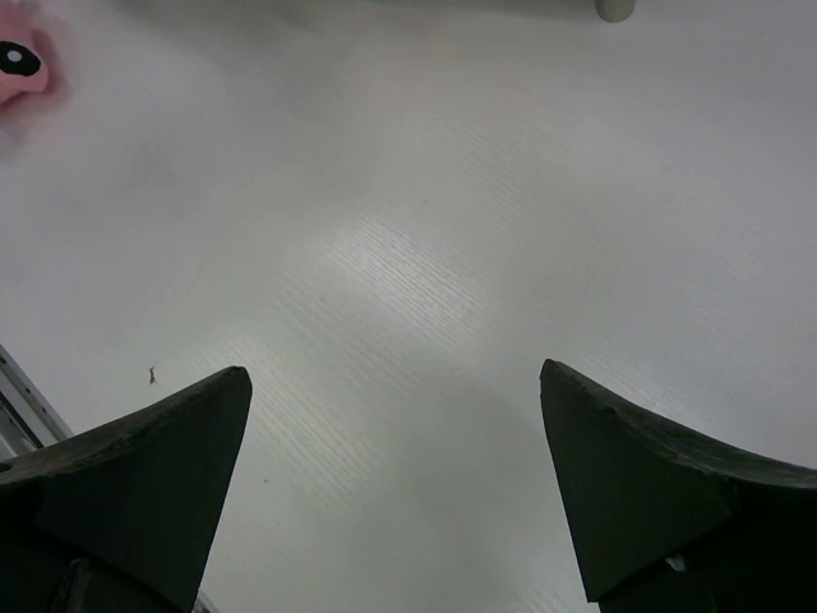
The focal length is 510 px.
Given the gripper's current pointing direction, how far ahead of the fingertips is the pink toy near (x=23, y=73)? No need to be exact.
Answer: It's 32 cm.
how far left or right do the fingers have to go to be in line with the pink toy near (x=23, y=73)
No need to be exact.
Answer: Roughly 30 cm to the left.
